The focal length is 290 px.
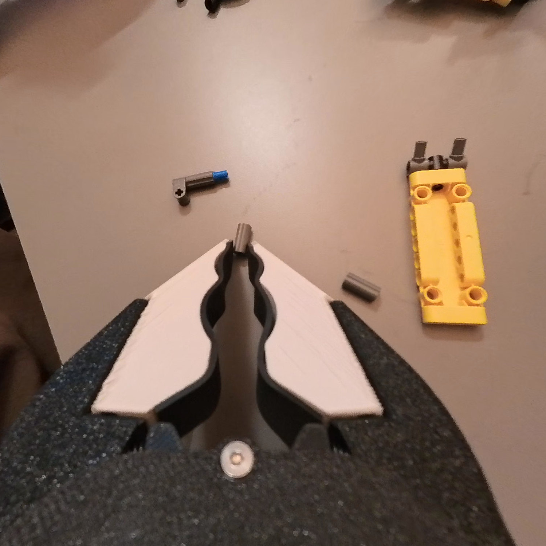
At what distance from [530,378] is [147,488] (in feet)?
0.491

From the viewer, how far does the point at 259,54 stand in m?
0.188

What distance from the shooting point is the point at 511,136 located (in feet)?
0.514

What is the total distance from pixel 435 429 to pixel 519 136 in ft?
0.524

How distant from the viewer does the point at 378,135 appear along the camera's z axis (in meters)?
0.165

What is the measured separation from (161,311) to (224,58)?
0.607ft

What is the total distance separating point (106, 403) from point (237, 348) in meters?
0.086

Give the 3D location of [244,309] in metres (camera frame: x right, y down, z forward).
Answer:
(-0.015, 0.018, 0.149)

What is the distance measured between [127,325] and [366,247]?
0.116 m

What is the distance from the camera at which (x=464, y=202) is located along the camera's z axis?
144mm

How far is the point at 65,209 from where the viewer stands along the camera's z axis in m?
0.176

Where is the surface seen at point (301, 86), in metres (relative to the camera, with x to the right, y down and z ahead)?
(0.016, -0.112, 0.178)

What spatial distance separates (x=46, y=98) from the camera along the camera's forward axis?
201 millimetres

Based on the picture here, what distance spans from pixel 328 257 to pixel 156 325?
0.095 meters

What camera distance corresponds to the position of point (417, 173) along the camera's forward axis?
0.488 feet

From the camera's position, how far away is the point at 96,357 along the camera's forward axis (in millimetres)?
71

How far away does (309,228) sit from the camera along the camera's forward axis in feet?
0.513

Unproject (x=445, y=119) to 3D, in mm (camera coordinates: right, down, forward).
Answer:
(88, -80, 163)
